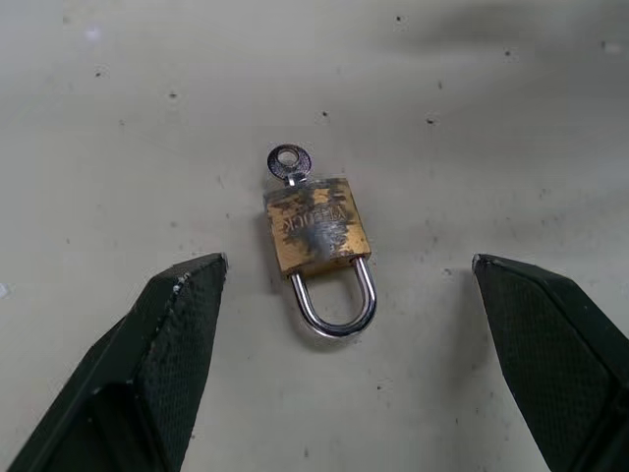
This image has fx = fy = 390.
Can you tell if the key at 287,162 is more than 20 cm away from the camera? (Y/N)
N

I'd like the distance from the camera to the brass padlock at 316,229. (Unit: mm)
99 mm

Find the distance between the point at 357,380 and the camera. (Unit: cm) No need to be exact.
10 cm

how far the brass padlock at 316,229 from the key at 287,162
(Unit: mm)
30 mm

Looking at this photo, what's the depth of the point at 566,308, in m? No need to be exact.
0.07 m

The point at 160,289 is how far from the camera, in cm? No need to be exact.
7 cm

